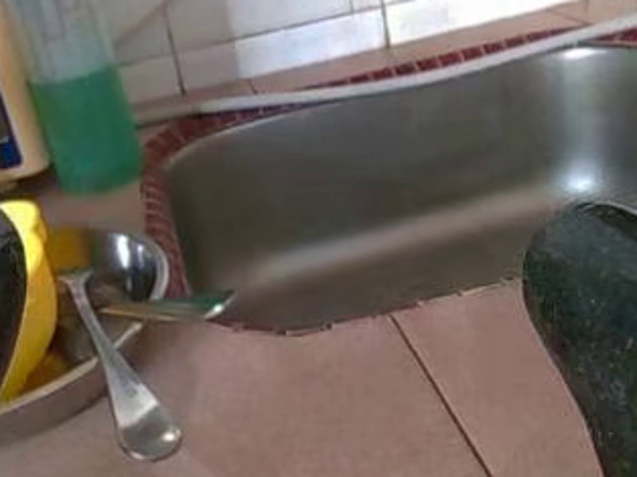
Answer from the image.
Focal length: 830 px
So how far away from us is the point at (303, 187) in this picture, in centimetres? around 67.6 centimetres
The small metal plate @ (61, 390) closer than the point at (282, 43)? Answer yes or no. yes
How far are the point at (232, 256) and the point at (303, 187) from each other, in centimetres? around 8.2 centimetres
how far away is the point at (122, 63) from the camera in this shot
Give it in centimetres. around 68.4 centimetres
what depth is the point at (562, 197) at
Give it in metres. around 0.722 metres
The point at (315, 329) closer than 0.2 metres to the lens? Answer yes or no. no
